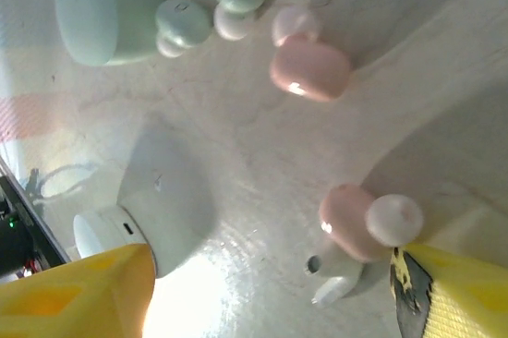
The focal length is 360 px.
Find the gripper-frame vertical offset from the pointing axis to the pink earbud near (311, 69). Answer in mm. up by 45 mm
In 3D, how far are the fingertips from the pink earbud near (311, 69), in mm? 50 mm
